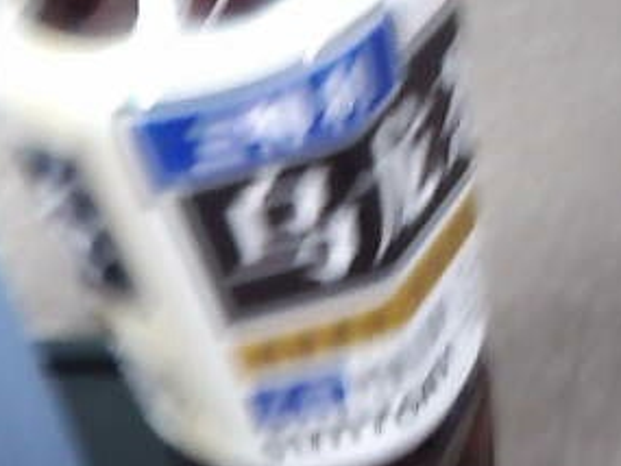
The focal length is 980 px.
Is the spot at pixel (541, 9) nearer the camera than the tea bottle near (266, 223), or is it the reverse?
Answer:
tea bottle near (266, 223)
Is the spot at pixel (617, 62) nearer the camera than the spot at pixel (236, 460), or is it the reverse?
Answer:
spot at pixel (236, 460)
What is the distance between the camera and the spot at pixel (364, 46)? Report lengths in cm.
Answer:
11.3
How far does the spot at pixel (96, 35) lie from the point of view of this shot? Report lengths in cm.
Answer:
11.1
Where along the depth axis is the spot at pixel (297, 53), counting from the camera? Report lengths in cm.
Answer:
11.1
